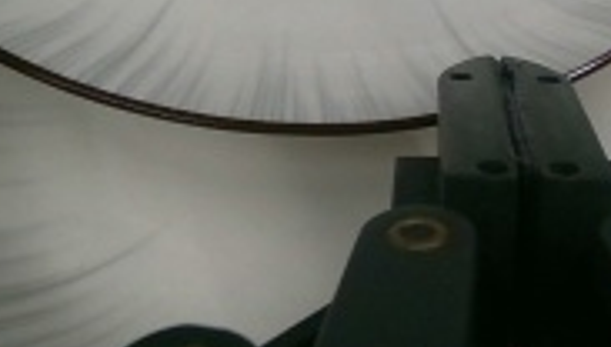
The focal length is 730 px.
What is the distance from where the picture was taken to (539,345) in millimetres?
77

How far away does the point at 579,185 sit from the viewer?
7.0cm

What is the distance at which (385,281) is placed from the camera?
0.213 ft

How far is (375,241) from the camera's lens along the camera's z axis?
7.1cm

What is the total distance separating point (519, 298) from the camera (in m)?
0.078

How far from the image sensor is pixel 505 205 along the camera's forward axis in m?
0.074

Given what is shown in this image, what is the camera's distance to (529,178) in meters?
0.074

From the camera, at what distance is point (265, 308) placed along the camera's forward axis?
0.131 meters
